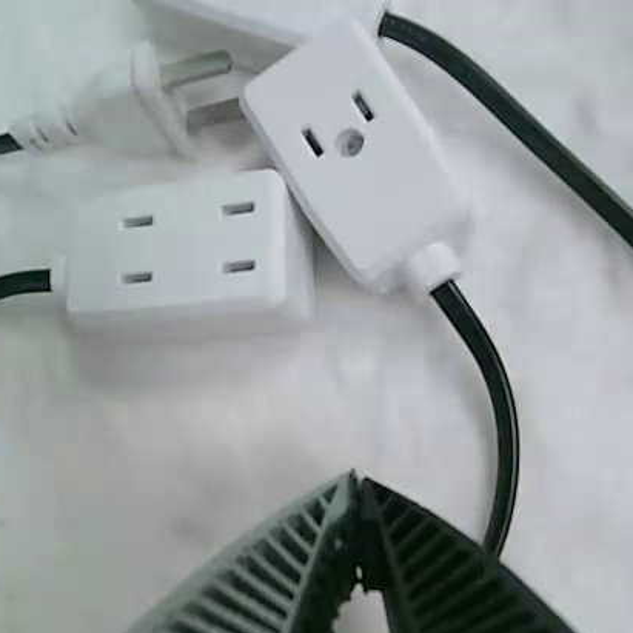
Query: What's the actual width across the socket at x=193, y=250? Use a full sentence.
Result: The socket at x=193, y=250 measures 28 mm across.
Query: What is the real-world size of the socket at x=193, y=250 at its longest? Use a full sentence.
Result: At its longest, the socket at x=193, y=250 measures roughly 50 mm.
